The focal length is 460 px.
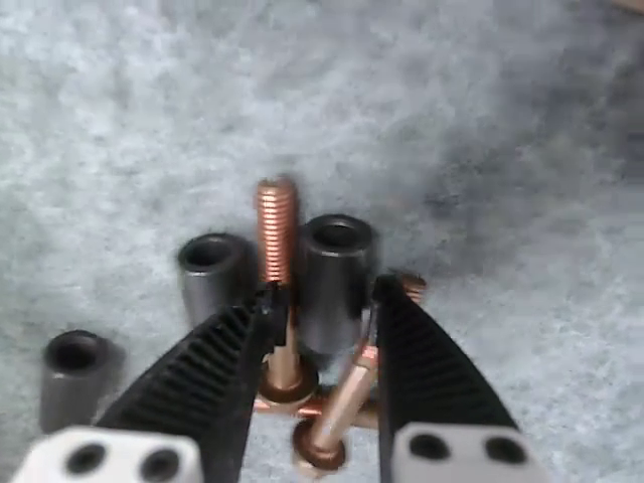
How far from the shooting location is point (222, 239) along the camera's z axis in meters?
0.117

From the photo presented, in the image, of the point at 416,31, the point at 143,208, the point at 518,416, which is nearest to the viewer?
the point at 416,31

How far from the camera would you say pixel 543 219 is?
11.4cm

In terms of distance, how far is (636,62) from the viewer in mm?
93

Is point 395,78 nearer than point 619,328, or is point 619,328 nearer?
point 395,78

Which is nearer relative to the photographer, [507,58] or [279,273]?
[507,58]

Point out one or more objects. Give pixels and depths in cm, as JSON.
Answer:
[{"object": "copper bolt", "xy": [275, 226], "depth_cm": 11.1}, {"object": "black sleeve", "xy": [338, 258], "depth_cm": 10.6}]

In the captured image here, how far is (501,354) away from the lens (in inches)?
5.59

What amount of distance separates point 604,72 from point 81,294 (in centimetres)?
14.2

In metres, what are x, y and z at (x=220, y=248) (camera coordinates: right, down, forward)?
(-0.025, 0.003, 0.117)

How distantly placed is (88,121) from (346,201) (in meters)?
0.062

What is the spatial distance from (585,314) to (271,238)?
9.3 centimetres

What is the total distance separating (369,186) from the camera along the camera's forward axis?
110mm

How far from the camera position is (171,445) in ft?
0.244

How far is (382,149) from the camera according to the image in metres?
0.104

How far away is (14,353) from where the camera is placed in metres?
0.147

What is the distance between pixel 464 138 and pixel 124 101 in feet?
0.247

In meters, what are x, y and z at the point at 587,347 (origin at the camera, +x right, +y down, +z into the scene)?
(0.082, 0.034, 0.139)
